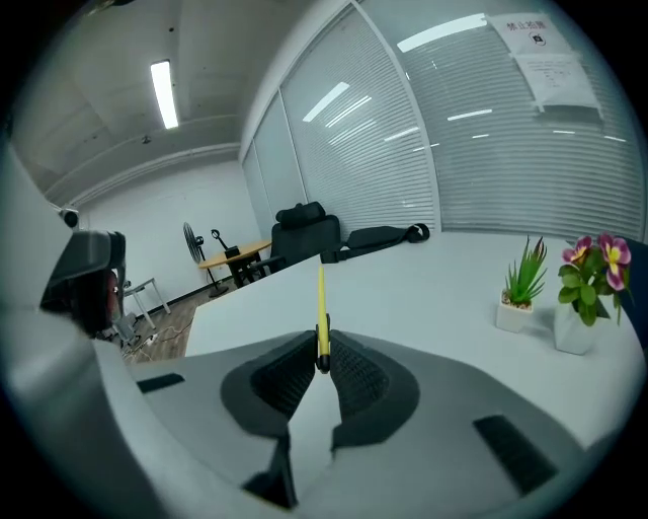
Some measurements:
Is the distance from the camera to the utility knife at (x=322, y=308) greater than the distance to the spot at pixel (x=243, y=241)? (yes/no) no
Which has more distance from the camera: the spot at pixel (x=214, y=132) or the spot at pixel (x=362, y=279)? the spot at pixel (x=214, y=132)
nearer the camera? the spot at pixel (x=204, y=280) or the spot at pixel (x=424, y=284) the spot at pixel (x=424, y=284)
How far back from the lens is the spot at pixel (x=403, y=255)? 48.0 centimetres
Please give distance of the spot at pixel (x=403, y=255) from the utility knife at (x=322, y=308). 44.5 centimetres
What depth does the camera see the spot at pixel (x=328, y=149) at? 96.0 centimetres
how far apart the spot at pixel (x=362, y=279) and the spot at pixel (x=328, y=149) 100.1 centimetres
